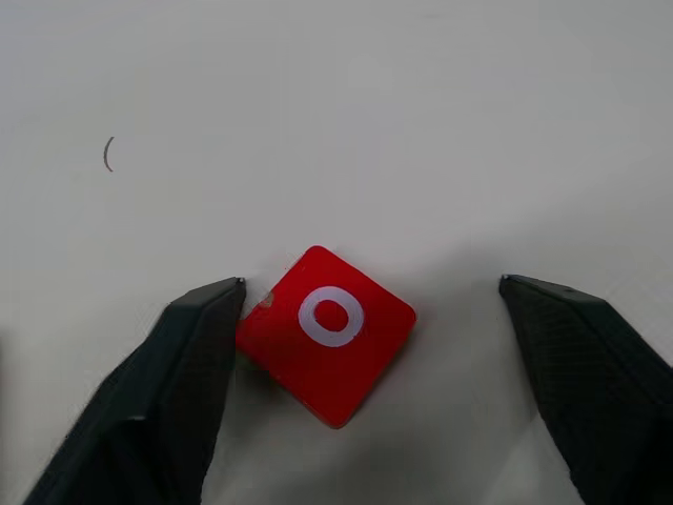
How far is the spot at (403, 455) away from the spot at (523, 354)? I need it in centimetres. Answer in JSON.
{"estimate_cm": 3.4}

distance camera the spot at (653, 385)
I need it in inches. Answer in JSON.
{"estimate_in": 2.3}

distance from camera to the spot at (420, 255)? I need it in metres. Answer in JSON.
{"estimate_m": 0.109}

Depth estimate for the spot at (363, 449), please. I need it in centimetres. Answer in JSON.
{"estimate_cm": 9.1}

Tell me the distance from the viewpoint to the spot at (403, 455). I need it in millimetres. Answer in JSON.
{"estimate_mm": 90}

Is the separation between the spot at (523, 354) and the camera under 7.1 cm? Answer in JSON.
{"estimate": false}

